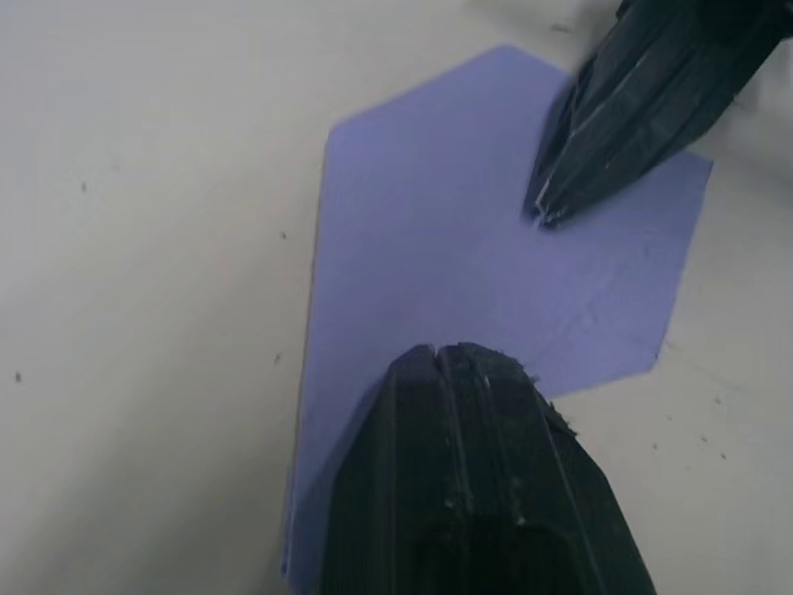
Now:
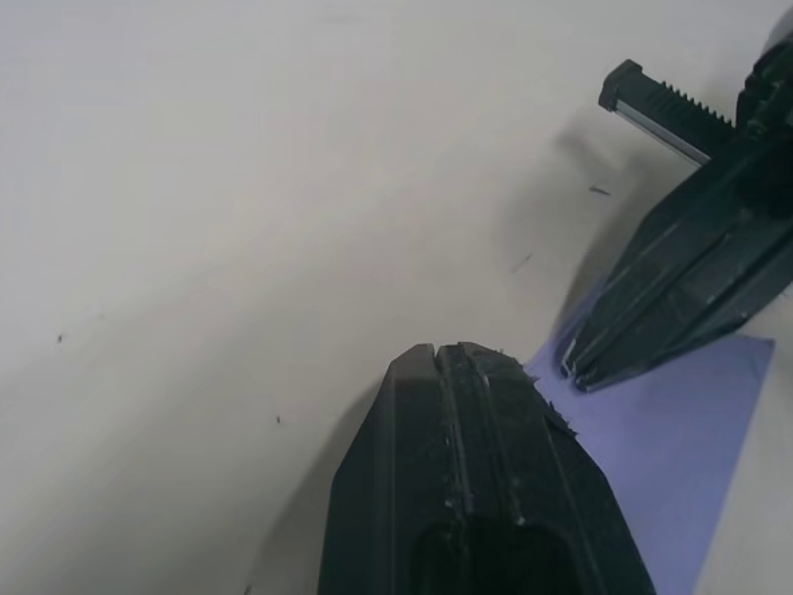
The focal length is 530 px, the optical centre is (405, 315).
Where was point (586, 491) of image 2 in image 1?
on the gripper
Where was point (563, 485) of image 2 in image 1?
on the gripper
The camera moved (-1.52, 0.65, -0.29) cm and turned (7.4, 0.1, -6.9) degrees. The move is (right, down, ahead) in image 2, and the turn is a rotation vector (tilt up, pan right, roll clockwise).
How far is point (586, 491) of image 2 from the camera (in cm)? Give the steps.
Same point in image 1: it moves with the camera, so can't triangulate
Estimated depth ~ 6.1 cm
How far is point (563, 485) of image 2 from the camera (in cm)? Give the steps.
Same point in image 1: it moves with the camera, so can't triangulate
Estimated depth ~ 6.0 cm
